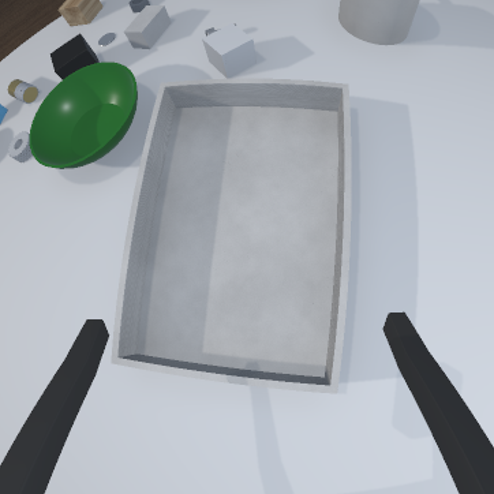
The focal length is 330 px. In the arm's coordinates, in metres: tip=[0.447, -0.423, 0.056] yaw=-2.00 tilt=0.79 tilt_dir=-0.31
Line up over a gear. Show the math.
Gear: pixel (17, 149)
Where the gripper would land, going straight down: (267, 324)
Error right in the image: about -0.284 m
Error up in the image: about 0.203 m
Image right, in the arm's axes = (cos(yaw), sin(yaw)) = (cos(-2.00), sin(-2.00)) = (-0.416, -0.909)
Image up, in the arm's axes = (-sin(yaw), cos(yaw)) = (0.909, -0.416)
Move = error right * image right + error up * image up = -0.284 * (-0.416, -0.909) + 0.203 * (0.909, -0.416) = (0.303, 0.174) m
New position = tip + move = (0.447, -0.423) + (0.303, 0.174) = (0.750, -0.249) m
Length of the move = sqrt(0.303^2 + 0.174^2) = 0.349 m
Lined up already (within 0.02 m)? 0.349 >= 0.02, so no
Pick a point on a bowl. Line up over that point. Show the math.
Bowl: pixel (83, 116)
Where the gripper would land, going straight down: (267, 324)
Error right in the image: about -0.197 m
Error up in the image: about 0.231 m
Image right, in the arm's axes = (cos(yaw), sin(yaw)) = (cos(-2.00), sin(-2.00)) = (-0.416, -0.909)
Image up, in the arm's axes = (-sin(yaw), cos(yaw)) = (0.909, -0.416)
Move = error right * image right + error up * image up = -0.197 * (-0.416, -0.909) + 0.231 * (0.909, -0.416) = (0.292, 0.083) m
New position = tip + move = (0.447, -0.423) + (0.292, 0.083) = (0.739, -0.340) m
Length of the move = sqrt(0.292^2 + 0.083^2) = 0.304 m
Lined up already (within 0.02 m)? 0.304 >= 0.02, so no
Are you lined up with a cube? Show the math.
Cube: pixel (73, 56)
Where the gripper would land, going straight down: (267, 324)
Error right in the image: about -0.204 m
Error up in the image: about 0.297 m
Image right, in the arm's axes = (cos(yaw), sin(yaw)) = (cos(-2.00), sin(-2.00)) = (-0.416, -0.909)
Image up, in the arm's axes = (-sin(yaw), cos(yaw)) = (0.909, -0.416)
Move = error right * image right + error up * image up = -0.204 * (-0.416, -0.909) + 0.297 * (0.909, -0.416) = (0.355, 0.062) m
New position = tip + move = (0.447, -0.423) + (0.355, 0.062) = (0.802, -0.361) m
Length of the move = sqrt(0.355^2 + 0.062^2) = 0.360 m
Lined up (within 0.02 m)? 0.360 >= 0.02, so no
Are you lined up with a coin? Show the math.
Coin: pixel (107, 38)
Where the gripper would land, going straight down: (267, 324)
Error right in the image: about -0.195 m
Error up in the image: about 0.369 m
Image right, in the arm's axes = (cos(yaw), sin(yaw)) = (cos(-2.00), sin(-2.00)) = (-0.416, -0.909)
Image up, in the arm's axes = (-sin(yaw), cos(yaw)) = (0.909, -0.416)
Move = error right * image right + error up * image up = -0.195 * (-0.416, -0.909) + 0.369 * (0.909, -0.416) = (0.417, 0.024) m
New position = tip + move = (0.447, -0.423) + (0.417, 0.024) = (0.864, -0.399) m
Length of the move = sqrt(0.417^2 + 0.024^2) = 0.418 m
Lined up (within 0.02 m)? 0.418 >= 0.02, so no
